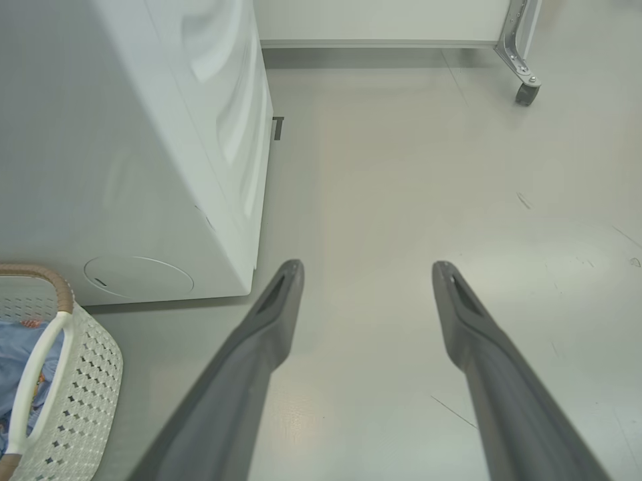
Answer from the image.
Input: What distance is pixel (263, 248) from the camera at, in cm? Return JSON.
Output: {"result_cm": 50.7}
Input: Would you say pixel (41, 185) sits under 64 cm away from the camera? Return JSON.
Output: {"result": true}
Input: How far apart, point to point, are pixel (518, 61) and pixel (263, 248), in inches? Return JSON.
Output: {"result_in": 29.4}
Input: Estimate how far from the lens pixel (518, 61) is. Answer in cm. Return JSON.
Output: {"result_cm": 73.5}
